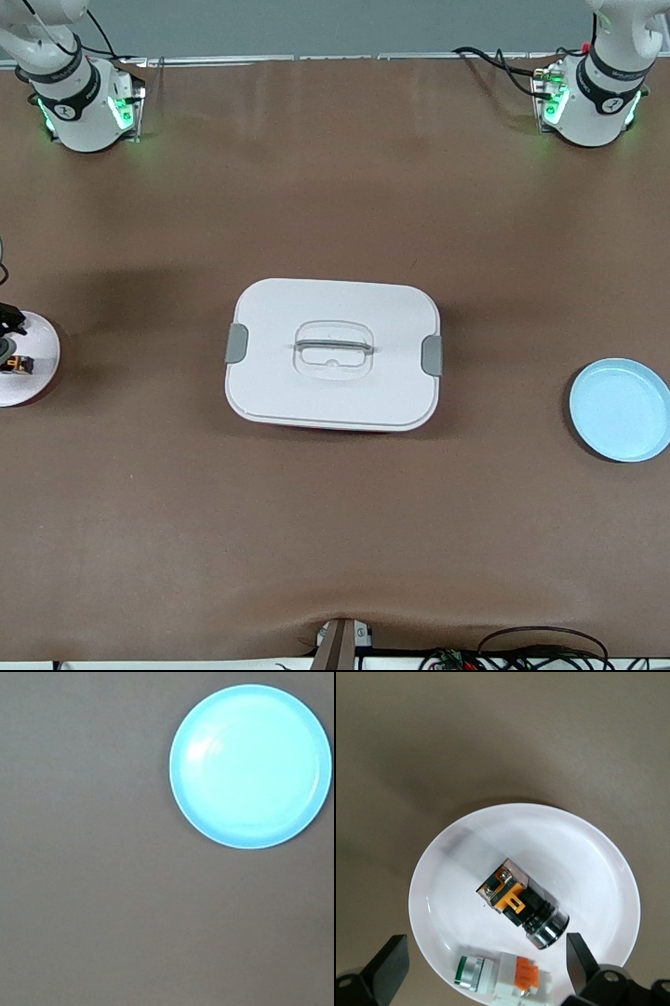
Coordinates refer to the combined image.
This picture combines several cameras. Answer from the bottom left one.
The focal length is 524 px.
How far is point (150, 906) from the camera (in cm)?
64.7
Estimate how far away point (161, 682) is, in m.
0.607
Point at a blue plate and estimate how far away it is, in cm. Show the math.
Pixel: (252, 768)
Opposite edges: (250, 684), (250, 849)
Size in pixels = 849 - 684 = 165 px
Physical size ~ 18.6 cm
Depth = focal length * physical size / size in pixels = 524 * 18.6 / 165 = 59.1 cm
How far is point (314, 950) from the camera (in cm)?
64.3
